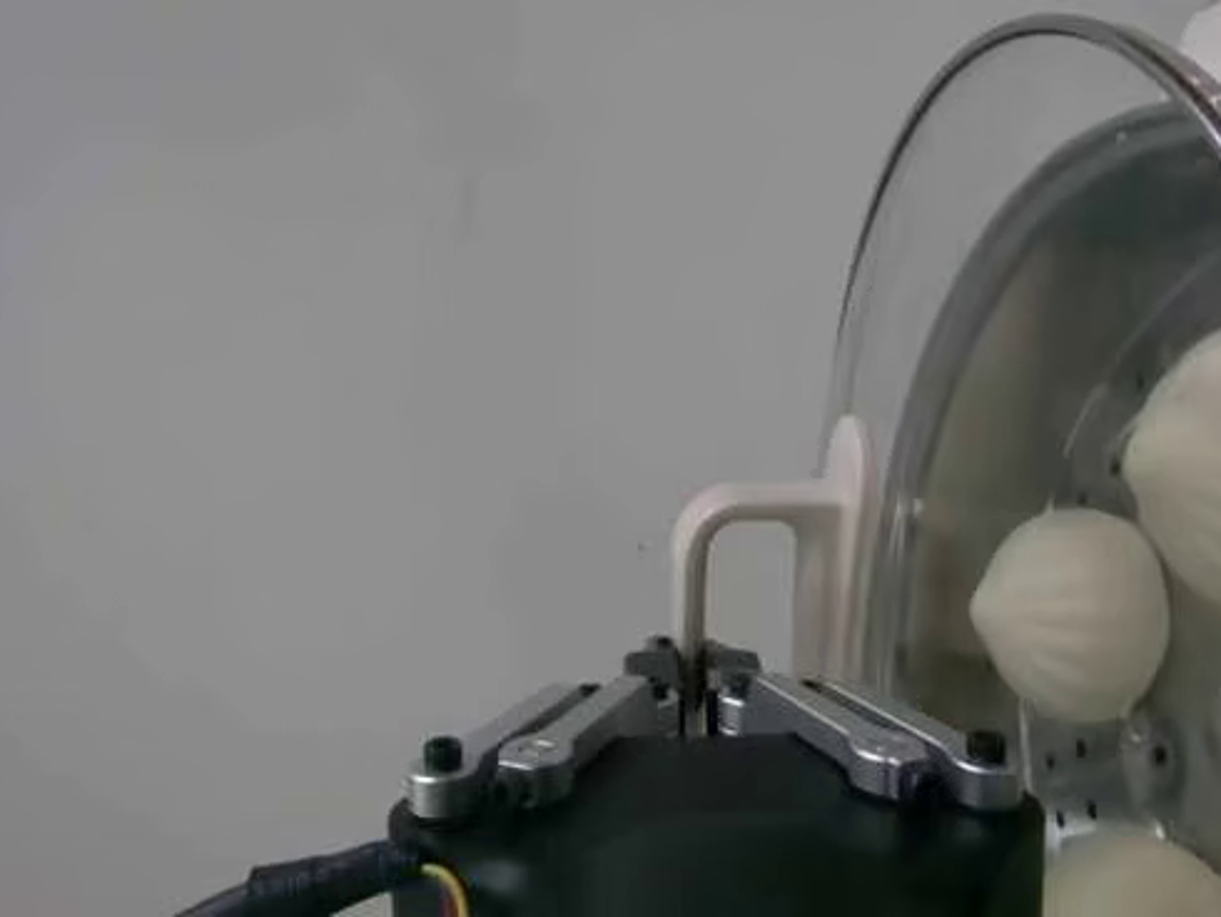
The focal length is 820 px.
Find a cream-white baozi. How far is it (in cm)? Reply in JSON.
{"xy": [1067, 604], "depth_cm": 28.1}
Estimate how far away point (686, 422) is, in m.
0.547
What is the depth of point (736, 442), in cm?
54.9
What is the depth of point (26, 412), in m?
0.562
